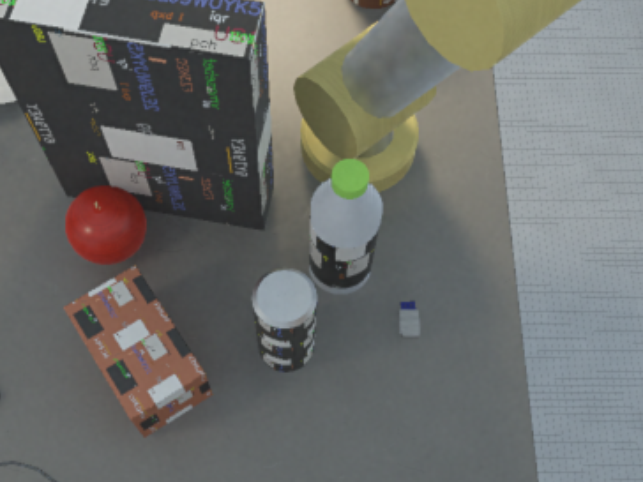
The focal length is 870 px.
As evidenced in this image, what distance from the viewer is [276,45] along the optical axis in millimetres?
970

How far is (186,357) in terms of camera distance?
740 millimetres

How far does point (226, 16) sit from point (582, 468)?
3.970ft

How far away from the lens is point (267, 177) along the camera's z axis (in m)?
0.83

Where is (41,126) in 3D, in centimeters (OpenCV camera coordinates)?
(-24.6, -10.1, 76.0)

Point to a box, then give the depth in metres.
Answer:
(138, 87), 0.676 metres

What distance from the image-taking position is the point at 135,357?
738 millimetres

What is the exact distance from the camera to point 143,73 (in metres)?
0.66

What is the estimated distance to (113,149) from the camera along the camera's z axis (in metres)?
0.77

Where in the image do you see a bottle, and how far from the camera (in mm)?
(343, 228), 725 mm

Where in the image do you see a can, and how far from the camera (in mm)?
(285, 318), 693 mm

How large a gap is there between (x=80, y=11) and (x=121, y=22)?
0.104ft

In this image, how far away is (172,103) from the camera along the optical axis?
27.09 inches

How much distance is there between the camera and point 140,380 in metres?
0.73

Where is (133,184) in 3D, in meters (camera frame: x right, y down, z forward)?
(-0.181, -0.054, 0.831)
